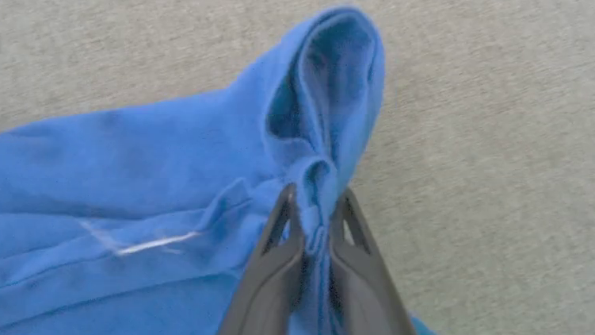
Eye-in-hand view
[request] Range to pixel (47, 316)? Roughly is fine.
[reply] The distance from the camera to pixel (47, 316) is 13 centimeters.
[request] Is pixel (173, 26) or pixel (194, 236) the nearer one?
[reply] Of the two, pixel (173, 26) and pixel (194, 236), the one nearest the camera is pixel (194, 236).
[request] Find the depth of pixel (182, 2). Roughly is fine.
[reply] Relative to the camera, pixel (182, 2) sits at a depth of 17 centimeters.
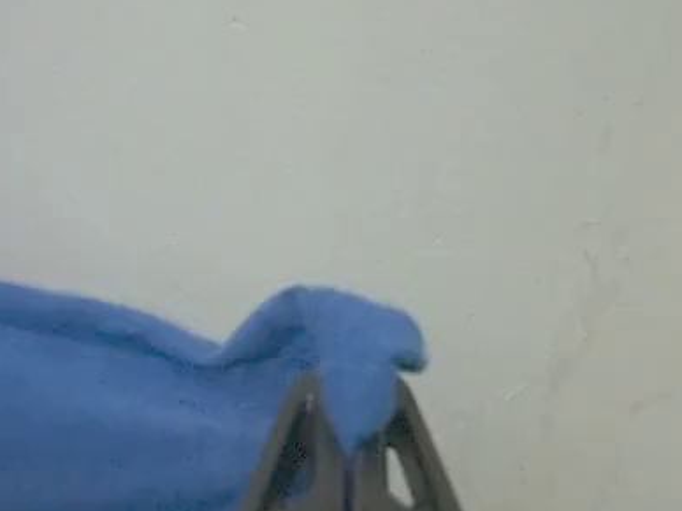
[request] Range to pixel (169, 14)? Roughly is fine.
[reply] The distance from the camera to pixel (169, 14) is 25 centimeters.
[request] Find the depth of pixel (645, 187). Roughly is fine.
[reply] Relative to the camera, pixel (645, 187) sits at a depth of 26 centimeters.
